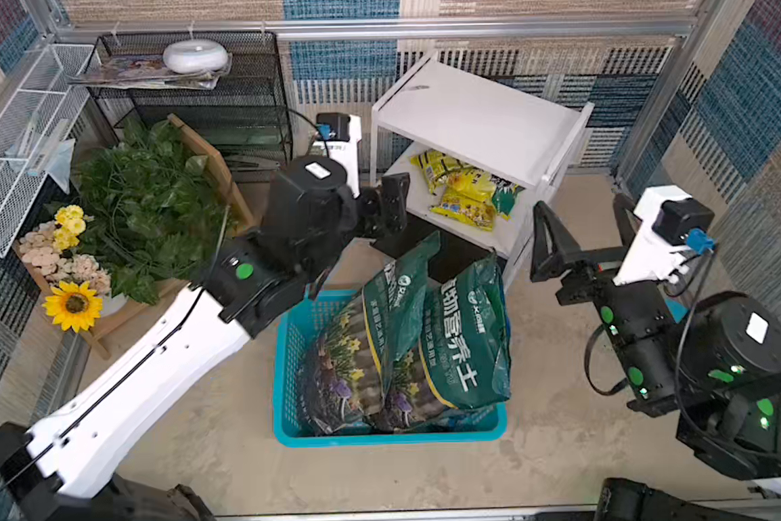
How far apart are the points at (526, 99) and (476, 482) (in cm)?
62.8
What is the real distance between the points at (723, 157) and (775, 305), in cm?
27.3
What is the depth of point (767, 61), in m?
0.82
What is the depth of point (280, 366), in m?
0.82
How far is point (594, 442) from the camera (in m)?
0.85
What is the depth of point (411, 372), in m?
0.77
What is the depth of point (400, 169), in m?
1.01
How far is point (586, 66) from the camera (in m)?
1.05
